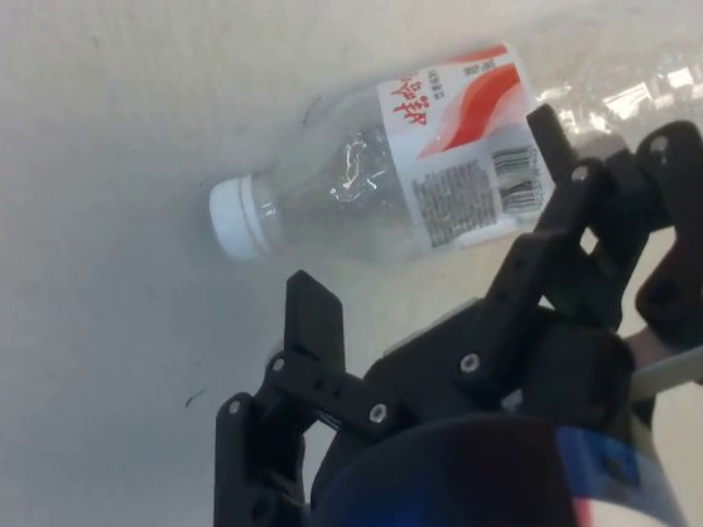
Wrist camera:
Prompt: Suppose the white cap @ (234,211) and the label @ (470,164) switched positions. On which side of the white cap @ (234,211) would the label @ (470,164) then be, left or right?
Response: left

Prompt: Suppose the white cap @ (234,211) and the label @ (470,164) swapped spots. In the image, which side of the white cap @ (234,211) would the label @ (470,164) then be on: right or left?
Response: left

